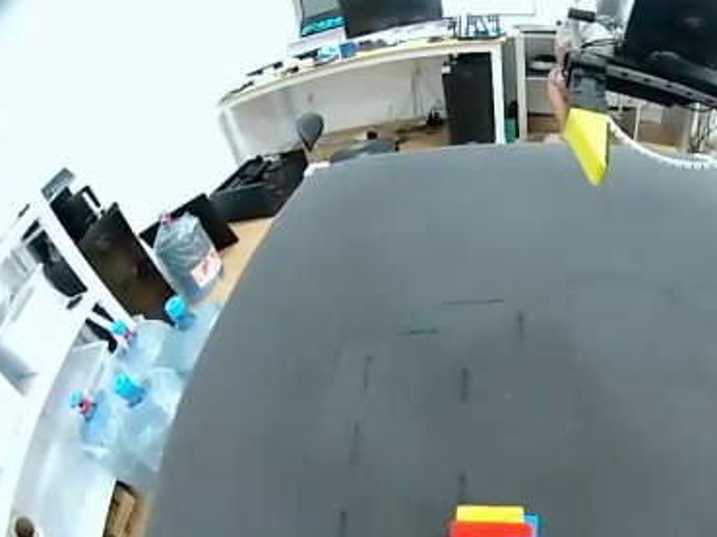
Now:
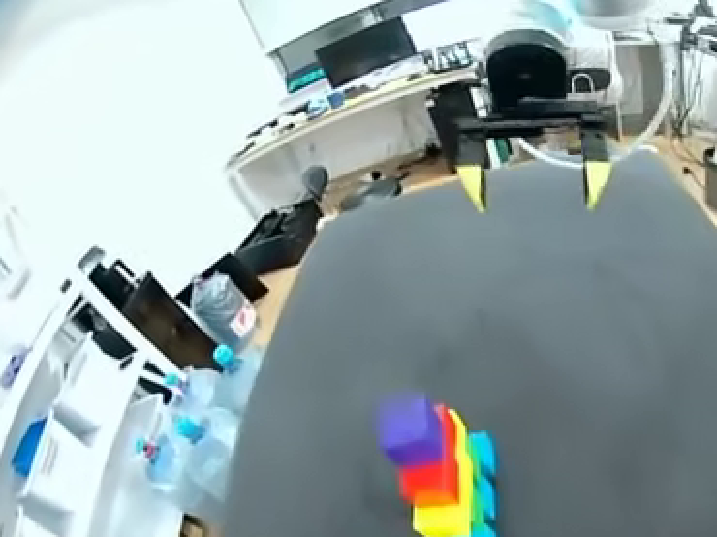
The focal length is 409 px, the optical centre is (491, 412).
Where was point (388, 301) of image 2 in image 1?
[387, 282]
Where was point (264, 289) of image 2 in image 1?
[233, 239]
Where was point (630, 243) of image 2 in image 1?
[704, 269]
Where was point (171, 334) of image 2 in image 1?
[131, 275]
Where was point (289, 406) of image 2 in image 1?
[237, 410]
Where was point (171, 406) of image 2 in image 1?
[115, 357]
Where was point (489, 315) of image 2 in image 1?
[530, 328]
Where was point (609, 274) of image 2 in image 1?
[683, 304]
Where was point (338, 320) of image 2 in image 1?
[315, 297]
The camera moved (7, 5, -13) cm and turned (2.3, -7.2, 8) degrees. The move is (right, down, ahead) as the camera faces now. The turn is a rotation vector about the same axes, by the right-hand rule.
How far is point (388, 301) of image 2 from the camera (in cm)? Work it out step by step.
Same point in image 1: (387, 282)
Lens distortion: too large to triangulate
Depth by eye ≈ 53.5 cm
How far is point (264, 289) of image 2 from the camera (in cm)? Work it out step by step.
Same point in image 1: (233, 239)
Lens distortion: too large to triangulate
Depth by eye ≈ 206.5 cm
